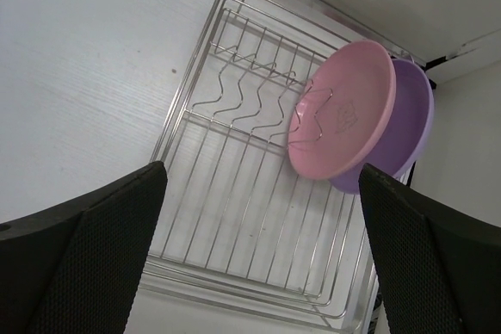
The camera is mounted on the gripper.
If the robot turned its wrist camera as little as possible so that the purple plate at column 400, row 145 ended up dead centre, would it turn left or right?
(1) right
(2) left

(1) right

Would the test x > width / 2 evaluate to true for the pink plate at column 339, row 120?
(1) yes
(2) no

(1) yes

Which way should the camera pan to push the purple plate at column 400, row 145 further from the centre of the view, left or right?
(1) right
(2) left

(2) left

